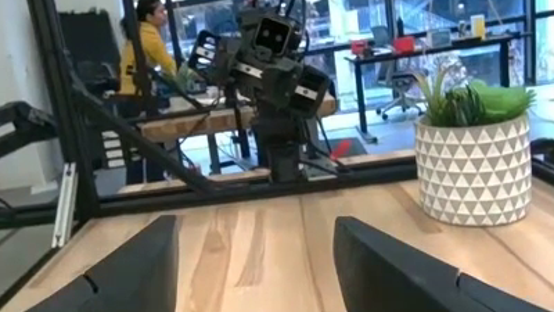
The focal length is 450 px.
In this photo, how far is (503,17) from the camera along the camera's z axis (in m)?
4.636

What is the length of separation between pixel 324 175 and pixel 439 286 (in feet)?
2.329

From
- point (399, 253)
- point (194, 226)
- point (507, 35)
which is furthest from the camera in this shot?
point (507, 35)

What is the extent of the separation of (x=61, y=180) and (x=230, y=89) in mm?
363

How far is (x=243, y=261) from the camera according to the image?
1.843ft

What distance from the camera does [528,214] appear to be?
599 mm

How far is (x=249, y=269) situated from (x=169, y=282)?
0.466 meters

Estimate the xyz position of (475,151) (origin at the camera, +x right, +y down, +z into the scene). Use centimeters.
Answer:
(23.1, -0.5, 55.8)

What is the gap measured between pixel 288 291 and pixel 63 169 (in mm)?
488

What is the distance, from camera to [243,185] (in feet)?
2.601

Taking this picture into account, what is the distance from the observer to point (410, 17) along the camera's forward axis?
4.625 meters

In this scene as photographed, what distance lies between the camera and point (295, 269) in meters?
0.528

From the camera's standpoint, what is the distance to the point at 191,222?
2.322 ft

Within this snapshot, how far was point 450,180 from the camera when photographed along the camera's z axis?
579mm

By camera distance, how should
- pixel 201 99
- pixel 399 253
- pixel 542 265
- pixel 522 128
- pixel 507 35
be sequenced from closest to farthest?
pixel 399 253
pixel 542 265
pixel 522 128
pixel 201 99
pixel 507 35

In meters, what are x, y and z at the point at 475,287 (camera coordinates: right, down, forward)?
(0.031, 0.021, 0.075)

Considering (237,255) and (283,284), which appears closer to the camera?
(283,284)

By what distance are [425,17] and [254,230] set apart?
4.496 m

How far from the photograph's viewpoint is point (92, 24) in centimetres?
405.2

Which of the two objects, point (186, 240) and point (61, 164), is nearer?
point (186, 240)

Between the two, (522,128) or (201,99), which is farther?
(201,99)

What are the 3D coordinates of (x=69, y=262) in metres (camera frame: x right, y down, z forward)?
(-0.295, 0.152, 0.613)

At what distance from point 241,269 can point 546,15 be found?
5007 millimetres
